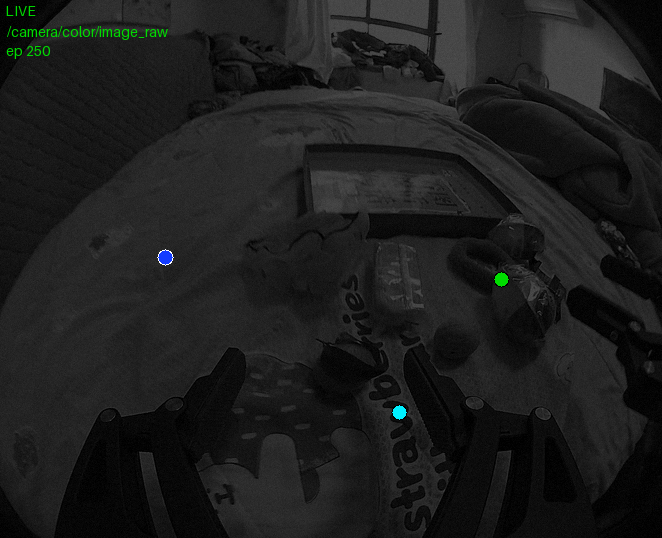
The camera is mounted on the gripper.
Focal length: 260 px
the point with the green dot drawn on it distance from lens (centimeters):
17
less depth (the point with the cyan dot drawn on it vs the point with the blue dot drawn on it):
point with the cyan dot drawn on it
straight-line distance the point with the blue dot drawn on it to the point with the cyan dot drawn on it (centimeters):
26
